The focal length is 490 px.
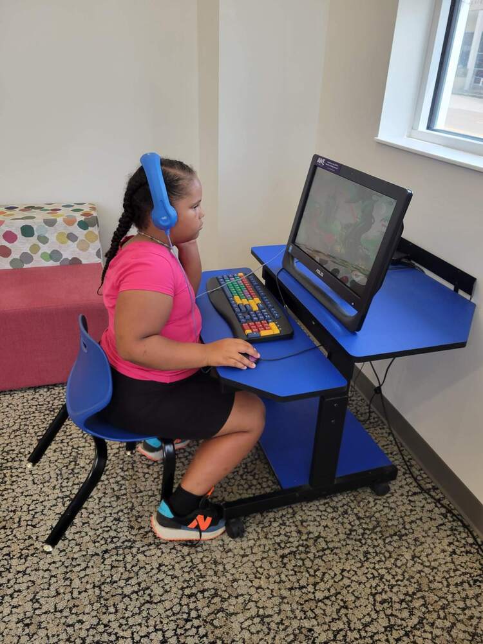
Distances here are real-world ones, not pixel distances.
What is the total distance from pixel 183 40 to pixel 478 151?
1.63m

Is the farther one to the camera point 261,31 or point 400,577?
point 261,31

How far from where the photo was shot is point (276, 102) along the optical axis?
7.62ft

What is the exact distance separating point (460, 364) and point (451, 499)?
48 cm

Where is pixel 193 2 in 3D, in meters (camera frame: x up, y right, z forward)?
(1.56, -0.24, 2.40)

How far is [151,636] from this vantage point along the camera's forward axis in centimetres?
125

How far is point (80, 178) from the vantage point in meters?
2.61

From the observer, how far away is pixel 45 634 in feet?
4.13

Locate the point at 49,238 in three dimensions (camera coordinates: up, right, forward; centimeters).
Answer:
(40, -93, 237)

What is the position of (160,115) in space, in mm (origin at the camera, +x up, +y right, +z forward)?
(1086, -429, 2572)

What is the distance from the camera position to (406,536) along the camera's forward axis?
5.05 ft

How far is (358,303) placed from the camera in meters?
1.24

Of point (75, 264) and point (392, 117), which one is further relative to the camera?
point (75, 264)

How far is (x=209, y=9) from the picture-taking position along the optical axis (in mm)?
2213

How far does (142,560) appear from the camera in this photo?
1441 millimetres

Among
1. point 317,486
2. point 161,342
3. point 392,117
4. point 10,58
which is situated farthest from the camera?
point 10,58

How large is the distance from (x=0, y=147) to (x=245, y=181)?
4.03ft

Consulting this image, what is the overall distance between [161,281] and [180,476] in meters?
0.84

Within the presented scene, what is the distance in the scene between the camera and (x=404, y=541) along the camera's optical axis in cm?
152

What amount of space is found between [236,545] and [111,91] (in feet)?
7.16

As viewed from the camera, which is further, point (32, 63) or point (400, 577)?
point (32, 63)

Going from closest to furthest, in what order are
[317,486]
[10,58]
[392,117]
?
[317,486] → [392,117] → [10,58]

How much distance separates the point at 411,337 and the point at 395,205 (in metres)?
0.36
